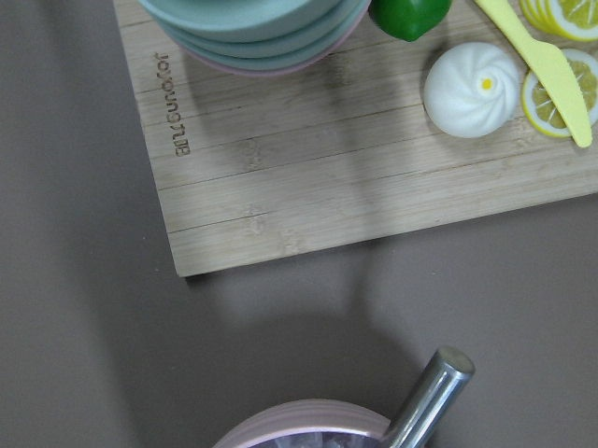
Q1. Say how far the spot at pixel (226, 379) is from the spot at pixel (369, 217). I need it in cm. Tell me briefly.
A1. Approximately 16.6 centimetres.

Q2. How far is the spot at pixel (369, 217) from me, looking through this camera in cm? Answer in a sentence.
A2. The depth is 30.6 centimetres.

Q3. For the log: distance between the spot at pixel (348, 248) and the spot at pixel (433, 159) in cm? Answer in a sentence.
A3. They're about 8.8 centimetres apart.

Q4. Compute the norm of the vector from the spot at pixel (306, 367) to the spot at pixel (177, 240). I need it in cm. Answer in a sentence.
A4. It comes to 13.7 centimetres.

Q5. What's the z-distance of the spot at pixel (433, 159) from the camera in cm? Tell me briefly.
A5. Roughly 30.2 centimetres.

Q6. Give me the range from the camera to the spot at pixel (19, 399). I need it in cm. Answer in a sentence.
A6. The camera is 33.4 centimetres from the spot at pixel (19, 399).

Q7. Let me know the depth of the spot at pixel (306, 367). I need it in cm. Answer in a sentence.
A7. Its depth is about 33.3 centimetres.

